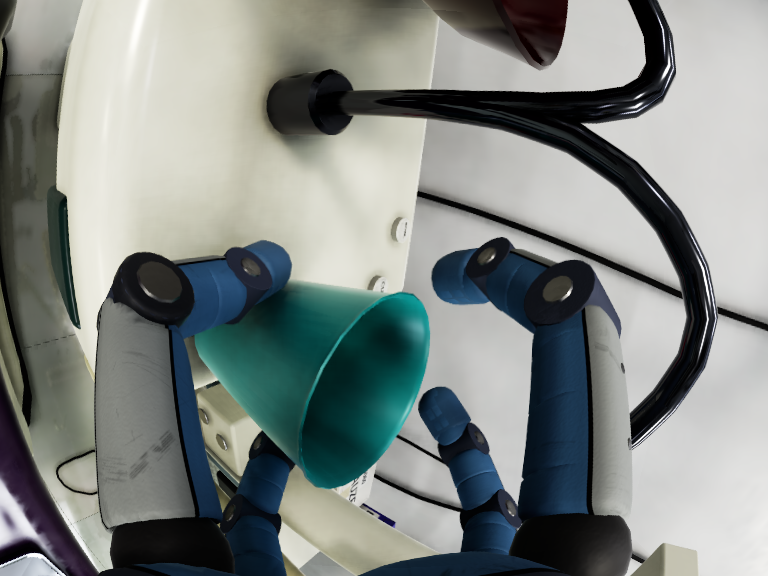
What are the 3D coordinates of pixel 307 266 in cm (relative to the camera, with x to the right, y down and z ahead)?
(-4.1, -1.1, 18.6)

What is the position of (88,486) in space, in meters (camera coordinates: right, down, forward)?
(-0.873, 0.586, 0.677)

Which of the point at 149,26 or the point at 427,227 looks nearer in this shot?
the point at 149,26

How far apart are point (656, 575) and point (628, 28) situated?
0.48 m

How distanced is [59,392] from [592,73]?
119.2 centimetres

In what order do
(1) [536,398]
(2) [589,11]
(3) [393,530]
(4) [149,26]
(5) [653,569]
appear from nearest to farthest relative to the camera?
1. (1) [536,398]
2. (4) [149,26]
3. (5) [653,569]
4. (3) [393,530]
5. (2) [589,11]

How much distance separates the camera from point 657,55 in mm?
63

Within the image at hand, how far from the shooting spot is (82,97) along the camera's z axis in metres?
0.08

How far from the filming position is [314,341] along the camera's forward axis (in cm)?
9.0

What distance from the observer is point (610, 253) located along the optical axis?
327 millimetres

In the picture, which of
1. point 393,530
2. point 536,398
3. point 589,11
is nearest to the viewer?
point 536,398

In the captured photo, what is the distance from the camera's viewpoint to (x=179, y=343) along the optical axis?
0.186ft

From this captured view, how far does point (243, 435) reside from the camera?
22.2 cm

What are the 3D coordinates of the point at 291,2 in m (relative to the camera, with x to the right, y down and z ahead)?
(-0.042, -0.129, 0.121)

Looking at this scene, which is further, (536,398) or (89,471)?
(89,471)

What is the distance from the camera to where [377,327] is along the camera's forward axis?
0.466 ft

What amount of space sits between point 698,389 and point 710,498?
0.591ft

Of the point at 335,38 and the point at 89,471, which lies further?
the point at 89,471

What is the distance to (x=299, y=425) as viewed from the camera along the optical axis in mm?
82

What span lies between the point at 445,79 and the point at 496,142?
0.11m

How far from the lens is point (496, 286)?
90 millimetres

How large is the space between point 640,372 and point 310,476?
39.2 cm

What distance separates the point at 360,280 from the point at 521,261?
154 millimetres
